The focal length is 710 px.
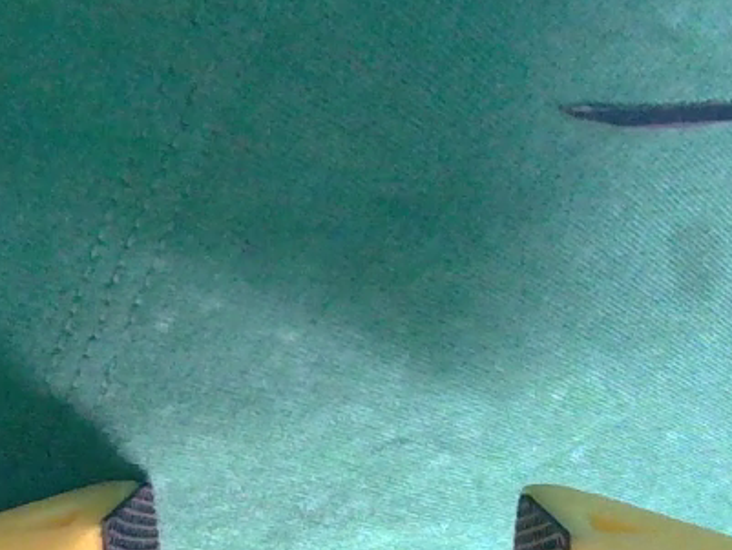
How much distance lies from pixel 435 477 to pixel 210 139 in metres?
0.07

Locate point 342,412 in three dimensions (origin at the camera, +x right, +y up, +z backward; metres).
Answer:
(-0.004, -0.020, -0.104)

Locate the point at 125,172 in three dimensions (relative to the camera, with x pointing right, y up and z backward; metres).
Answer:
(-0.026, 0.011, -0.075)

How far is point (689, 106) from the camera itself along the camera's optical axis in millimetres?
99

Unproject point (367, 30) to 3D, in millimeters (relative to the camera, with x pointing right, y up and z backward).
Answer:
(0, 27, -78)

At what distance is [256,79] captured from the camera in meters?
0.08

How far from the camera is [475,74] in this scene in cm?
8.6

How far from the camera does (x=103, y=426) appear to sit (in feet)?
0.29

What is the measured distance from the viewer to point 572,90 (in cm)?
9.2

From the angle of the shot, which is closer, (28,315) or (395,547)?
(28,315)

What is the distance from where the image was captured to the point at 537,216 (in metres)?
0.10

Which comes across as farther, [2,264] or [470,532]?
[470,532]

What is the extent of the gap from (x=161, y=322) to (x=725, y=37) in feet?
0.27

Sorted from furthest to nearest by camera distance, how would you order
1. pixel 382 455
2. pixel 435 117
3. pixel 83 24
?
pixel 382 455, pixel 435 117, pixel 83 24

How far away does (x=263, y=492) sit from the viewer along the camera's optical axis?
4.15 inches

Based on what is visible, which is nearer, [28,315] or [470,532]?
[28,315]

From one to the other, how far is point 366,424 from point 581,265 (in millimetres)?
39

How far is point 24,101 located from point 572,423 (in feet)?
0.32

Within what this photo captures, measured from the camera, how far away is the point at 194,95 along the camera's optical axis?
0.07 metres

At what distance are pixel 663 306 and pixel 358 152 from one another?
6.1cm

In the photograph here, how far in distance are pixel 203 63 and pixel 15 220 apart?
2.6cm

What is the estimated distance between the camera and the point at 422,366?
10.5 centimetres

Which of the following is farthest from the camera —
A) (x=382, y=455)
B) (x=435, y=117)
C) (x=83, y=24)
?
(x=382, y=455)
